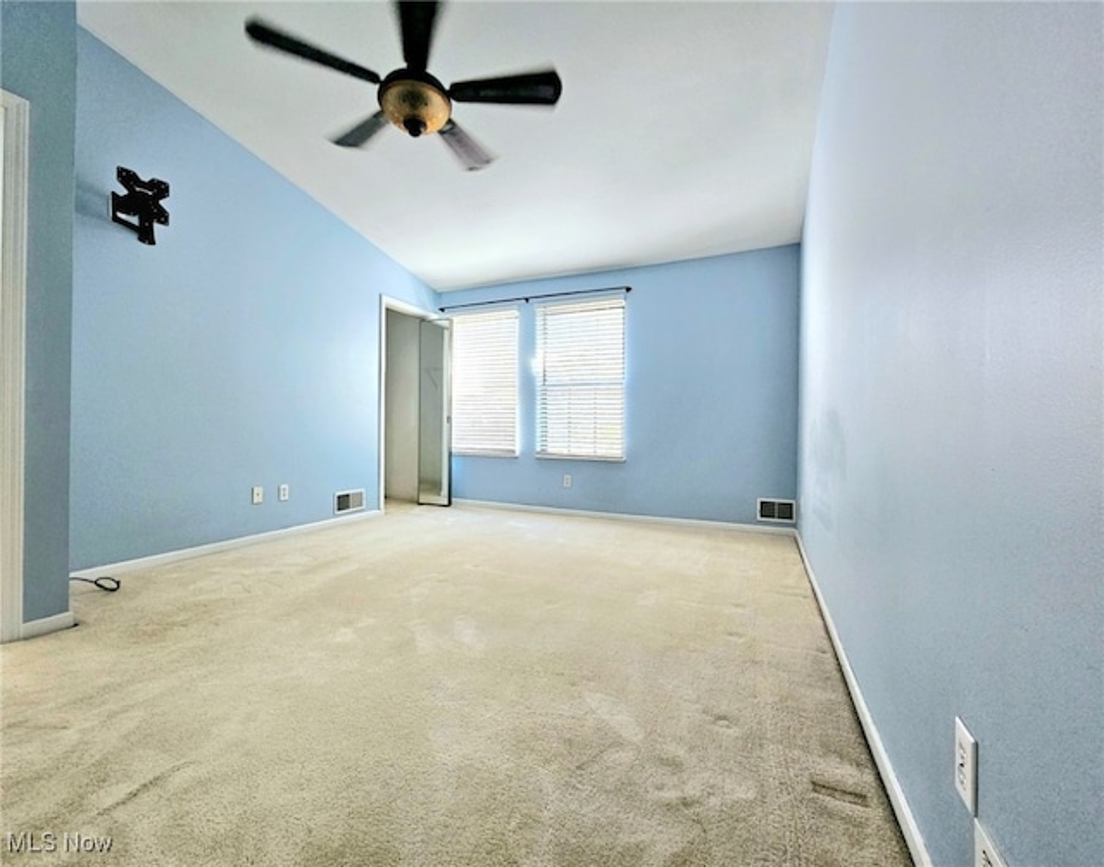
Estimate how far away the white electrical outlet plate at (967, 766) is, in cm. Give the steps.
Opposite edges: (955, 717), (975, 814)
Actual size ~ 15.9 cm
Size in the image = sqrt((975 - 955)**2 + (814 - 717)**2) = 99 px
Focal length ~ 480 px
Distance from the camera = focal length * actual size / size in the image = 480 * 15.9 / 99 = 77.1 cm
